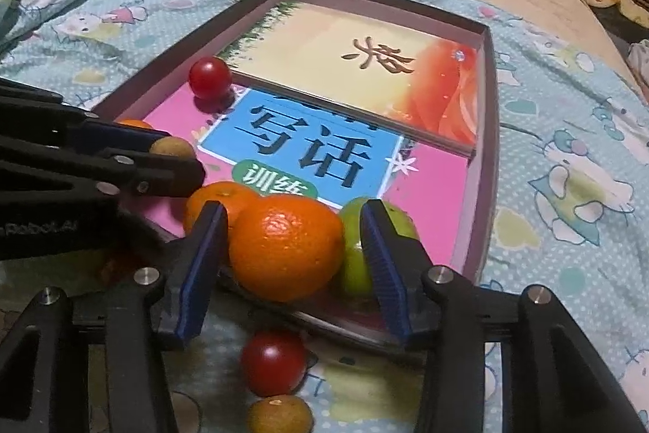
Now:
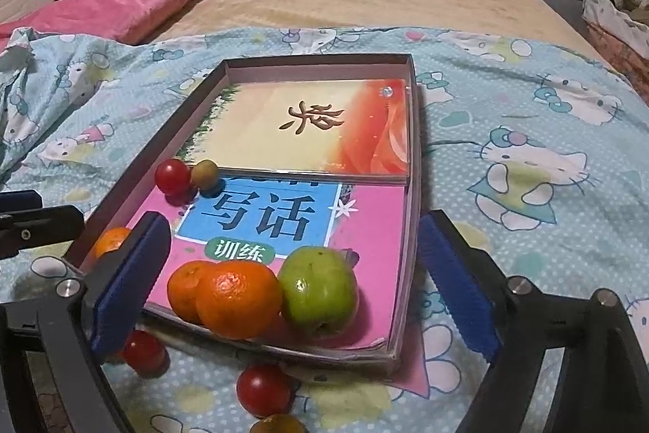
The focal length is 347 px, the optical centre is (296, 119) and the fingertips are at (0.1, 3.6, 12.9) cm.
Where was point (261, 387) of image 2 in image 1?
[275, 359]
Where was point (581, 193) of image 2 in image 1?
[625, 223]
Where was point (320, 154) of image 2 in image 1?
[386, 97]
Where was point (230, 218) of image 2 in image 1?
[269, 141]
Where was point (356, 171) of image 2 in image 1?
[424, 126]
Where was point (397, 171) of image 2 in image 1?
[465, 140]
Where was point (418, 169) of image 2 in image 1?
[489, 144]
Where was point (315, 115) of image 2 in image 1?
[382, 55]
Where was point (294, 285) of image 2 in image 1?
[354, 244]
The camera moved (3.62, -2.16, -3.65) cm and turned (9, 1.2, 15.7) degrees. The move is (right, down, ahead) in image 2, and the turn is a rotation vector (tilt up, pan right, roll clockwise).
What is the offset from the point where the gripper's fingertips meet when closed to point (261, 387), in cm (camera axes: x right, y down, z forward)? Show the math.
In image 1: (275, 359)
Lens distortion: too large to triangulate
Depth by eye ≈ 13.6 cm
Right of the camera ≈ -1.8 cm
Down from the camera ≈ 13.6 cm
Offset = (right, down, depth) - fingertips = (-1.8, 13.6, 13.6) - (0.1, 3.6, 12.9) = (-1.9, 10.0, 0.7) cm
Between the fingers? no
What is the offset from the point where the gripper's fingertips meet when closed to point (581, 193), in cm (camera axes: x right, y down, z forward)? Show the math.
In image 1: (625, 223)
Lens distortion: too large to triangulate
Depth by eye ≈ 18.5 cm
Right of the camera ≈ 20.8 cm
Down from the camera ≈ 5.4 cm
Offset = (right, down, depth) - fingertips = (20.8, 5.4, 18.5) - (0.1, 3.6, 12.9) = (20.7, 1.8, 5.6) cm
Between the fingers? no
